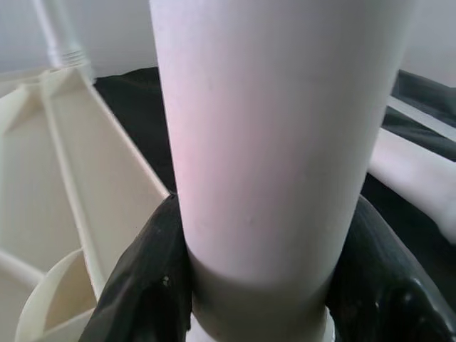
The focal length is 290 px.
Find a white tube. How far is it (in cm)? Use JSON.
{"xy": [417, 174], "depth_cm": 22.2}
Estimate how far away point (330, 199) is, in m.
0.053
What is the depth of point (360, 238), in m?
0.061
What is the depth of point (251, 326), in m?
0.065
